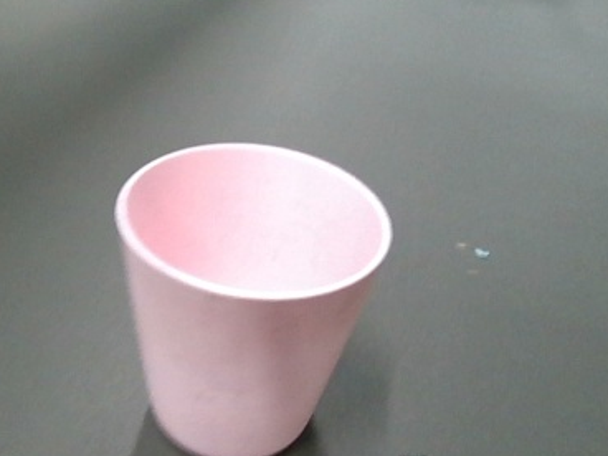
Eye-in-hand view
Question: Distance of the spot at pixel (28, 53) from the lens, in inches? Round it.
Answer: 18 inches

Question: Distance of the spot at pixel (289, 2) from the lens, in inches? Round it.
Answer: 26 inches

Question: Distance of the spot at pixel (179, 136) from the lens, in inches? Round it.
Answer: 15 inches

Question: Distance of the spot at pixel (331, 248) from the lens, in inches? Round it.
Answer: 8 inches

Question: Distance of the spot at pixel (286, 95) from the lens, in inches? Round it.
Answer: 18 inches

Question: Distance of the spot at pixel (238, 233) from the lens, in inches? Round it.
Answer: 9 inches

